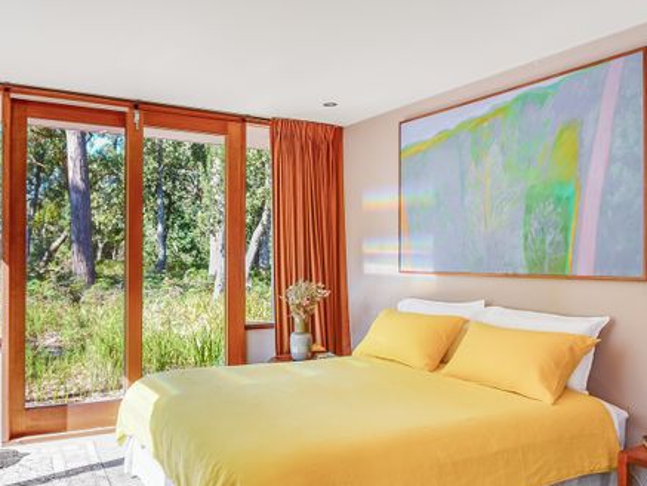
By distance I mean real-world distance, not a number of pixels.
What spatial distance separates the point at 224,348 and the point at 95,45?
256cm

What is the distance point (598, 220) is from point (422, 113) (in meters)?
1.56

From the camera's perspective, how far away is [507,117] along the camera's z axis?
370 centimetres

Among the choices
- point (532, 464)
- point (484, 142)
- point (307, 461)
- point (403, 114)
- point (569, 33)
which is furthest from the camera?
point (403, 114)

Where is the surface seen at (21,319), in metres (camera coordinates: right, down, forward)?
(-2.11, 0.53, 3.60)

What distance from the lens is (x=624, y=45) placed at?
10.4ft

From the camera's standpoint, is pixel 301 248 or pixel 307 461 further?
pixel 301 248

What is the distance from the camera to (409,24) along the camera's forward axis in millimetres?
2970

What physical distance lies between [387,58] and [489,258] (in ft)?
4.65

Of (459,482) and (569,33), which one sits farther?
(569,33)

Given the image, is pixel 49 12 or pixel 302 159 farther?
pixel 302 159

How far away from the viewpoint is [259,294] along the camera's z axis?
15.6 ft

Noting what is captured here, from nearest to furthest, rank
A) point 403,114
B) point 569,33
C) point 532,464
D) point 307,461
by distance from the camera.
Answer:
point 307,461 < point 532,464 < point 569,33 < point 403,114

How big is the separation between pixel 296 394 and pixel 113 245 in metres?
2.02

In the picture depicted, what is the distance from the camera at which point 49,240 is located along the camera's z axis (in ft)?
12.3

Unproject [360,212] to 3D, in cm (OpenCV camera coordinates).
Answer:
(28, -26, 494)

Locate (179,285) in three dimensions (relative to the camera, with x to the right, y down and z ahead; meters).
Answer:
(-1.16, 0.34, 4.33)

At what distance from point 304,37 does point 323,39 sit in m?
0.11

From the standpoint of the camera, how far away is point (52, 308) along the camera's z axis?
3.76m

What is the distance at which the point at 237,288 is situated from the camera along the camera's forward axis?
454 centimetres

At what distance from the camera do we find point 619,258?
314cm

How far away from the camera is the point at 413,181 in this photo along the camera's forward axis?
437cm

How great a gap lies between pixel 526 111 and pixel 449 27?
0.85 metres
